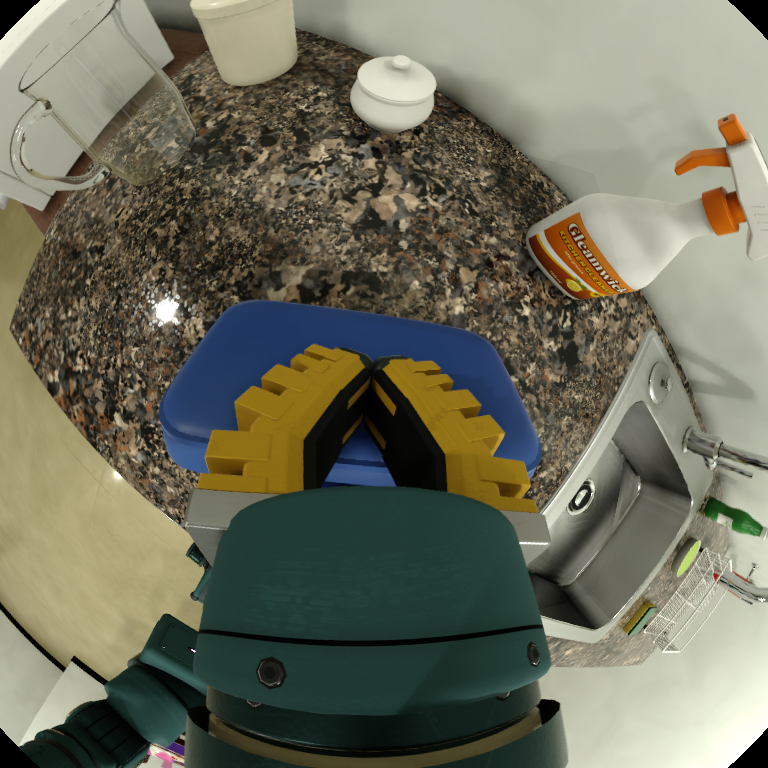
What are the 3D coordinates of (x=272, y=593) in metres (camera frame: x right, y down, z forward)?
(-0.014, 0.027, 0.032)

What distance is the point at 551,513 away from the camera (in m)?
0.345

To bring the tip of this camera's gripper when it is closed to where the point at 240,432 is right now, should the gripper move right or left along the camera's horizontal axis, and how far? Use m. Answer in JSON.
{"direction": "left", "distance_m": 0.028}

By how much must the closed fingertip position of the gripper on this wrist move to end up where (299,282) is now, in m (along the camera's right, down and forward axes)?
(-0.074, -0.103, 0.159)

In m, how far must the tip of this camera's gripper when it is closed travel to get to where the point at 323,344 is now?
0.072

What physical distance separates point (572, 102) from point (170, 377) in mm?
502

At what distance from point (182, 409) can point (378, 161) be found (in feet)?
0.991

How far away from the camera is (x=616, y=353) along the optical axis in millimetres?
335

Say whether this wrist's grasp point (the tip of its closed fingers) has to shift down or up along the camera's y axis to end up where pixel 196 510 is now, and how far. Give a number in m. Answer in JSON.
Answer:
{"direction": "down", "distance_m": 0.018}

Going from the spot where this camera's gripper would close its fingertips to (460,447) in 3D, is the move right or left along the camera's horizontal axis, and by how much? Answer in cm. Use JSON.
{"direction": "right", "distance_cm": 2.7}

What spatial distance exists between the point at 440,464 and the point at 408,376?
36 mm

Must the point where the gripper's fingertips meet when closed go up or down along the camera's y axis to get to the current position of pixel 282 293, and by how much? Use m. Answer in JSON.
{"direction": "up", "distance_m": 0.092}

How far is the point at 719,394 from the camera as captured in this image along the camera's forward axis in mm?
312

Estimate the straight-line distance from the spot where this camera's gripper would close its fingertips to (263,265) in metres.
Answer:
0.223

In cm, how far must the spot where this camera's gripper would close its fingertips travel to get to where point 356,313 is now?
11.1

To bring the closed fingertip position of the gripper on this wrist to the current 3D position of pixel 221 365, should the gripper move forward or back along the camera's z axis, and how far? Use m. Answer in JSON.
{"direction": "forward", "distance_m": 0.029}

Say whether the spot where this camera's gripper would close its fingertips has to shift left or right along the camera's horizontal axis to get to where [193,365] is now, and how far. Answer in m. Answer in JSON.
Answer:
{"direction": "left", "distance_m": 0.094}

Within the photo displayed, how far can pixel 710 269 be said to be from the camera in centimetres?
19.9

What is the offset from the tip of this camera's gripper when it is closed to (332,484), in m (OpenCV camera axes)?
(-0.017, 0.039, 0.015)

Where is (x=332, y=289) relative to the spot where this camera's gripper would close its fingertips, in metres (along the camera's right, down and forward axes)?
(-0.042, -0.096, 0.164)
